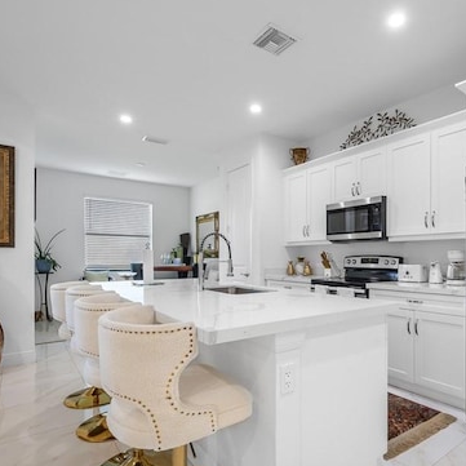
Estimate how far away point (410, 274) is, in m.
3.367
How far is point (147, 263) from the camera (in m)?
3.186
